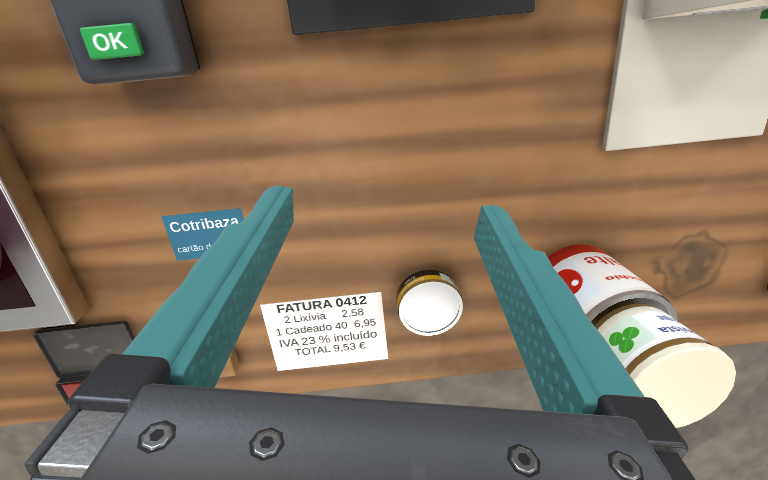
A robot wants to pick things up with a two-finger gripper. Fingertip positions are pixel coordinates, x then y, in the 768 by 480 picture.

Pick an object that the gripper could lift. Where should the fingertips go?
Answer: [[391, 307], [463, 287]]

